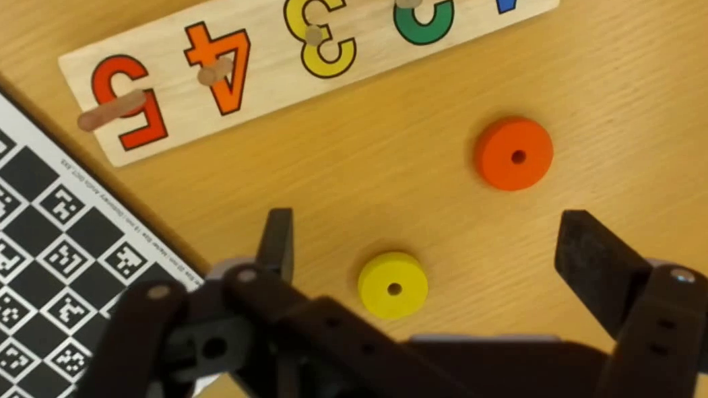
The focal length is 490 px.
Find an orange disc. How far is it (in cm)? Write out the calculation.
Pixel: (512, 157)
Edges: (486, 181), (541, 126)
Span in the image = √((541 - 486)² + (181 - 126)²) = 78 px
Real span ≈ 3.6 cm
Distance = focal length · real span / span in the image = 490 · 3.6 / 78 = 22.6 cm
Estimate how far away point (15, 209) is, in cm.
23.2
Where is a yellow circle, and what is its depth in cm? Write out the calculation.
Pixel: (393, 281)
Edges: (362, 301), (422, 270)
Span in the image = √((422 - 362)² + (301 - 270)²) = 68 px
Real span ≈ 3.5 cm
Distance = focal length · real span / span in the image = 490 · 3.5 / 68 = 25.2 cm
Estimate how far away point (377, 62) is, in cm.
21.9
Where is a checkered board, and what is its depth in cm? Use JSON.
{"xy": [27, 248], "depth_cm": 23.7}
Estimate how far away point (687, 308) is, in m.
0.097
